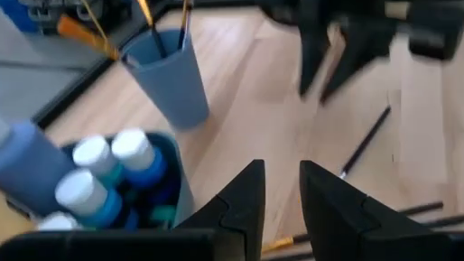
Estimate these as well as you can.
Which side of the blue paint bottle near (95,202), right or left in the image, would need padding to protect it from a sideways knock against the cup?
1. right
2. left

1.

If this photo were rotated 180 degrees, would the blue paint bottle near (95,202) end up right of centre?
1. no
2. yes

2.

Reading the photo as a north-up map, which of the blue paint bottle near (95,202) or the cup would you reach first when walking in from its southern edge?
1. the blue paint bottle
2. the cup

1.

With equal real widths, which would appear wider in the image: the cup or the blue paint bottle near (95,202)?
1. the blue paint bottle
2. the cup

1.

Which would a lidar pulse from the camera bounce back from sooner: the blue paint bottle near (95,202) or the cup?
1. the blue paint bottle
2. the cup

1.

